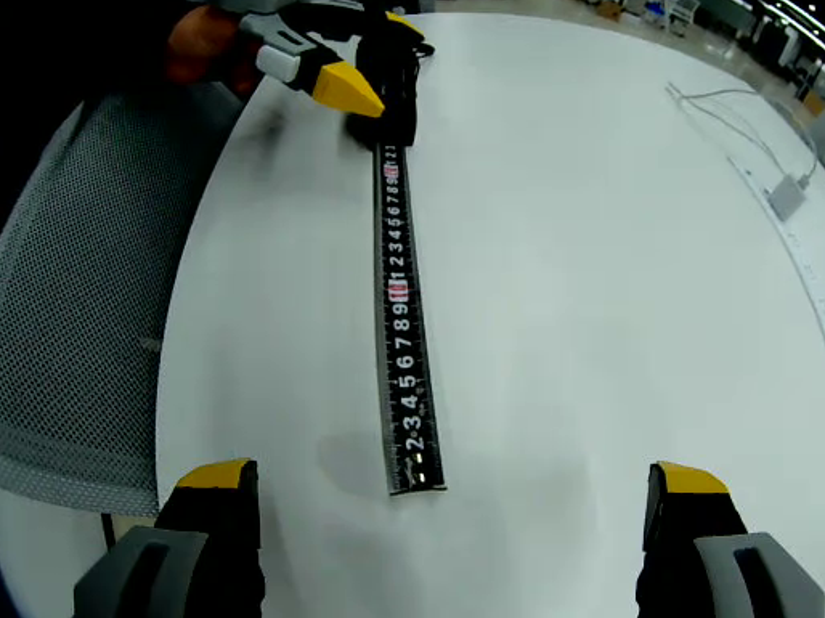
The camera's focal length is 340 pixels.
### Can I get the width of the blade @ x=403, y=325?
2.3 cm

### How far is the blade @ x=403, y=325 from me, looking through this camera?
16.9 cm

